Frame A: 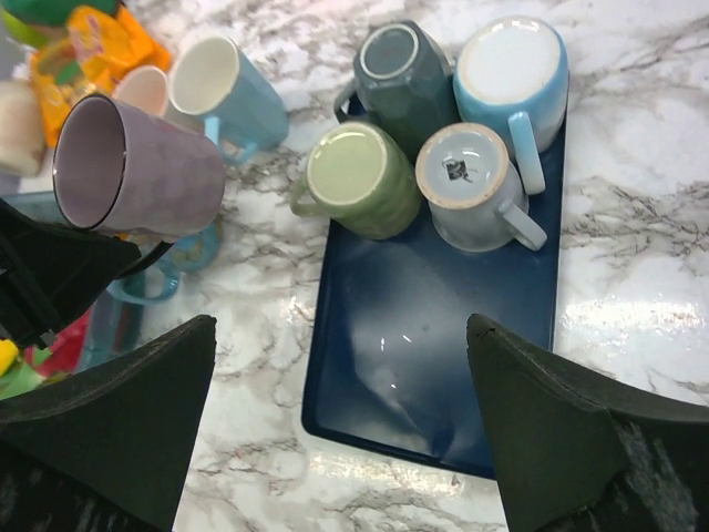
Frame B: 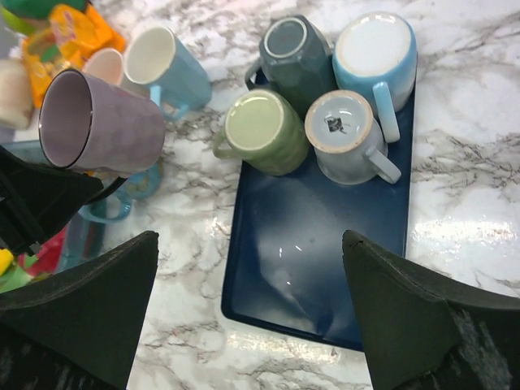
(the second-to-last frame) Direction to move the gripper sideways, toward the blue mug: right.
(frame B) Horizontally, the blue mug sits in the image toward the right.
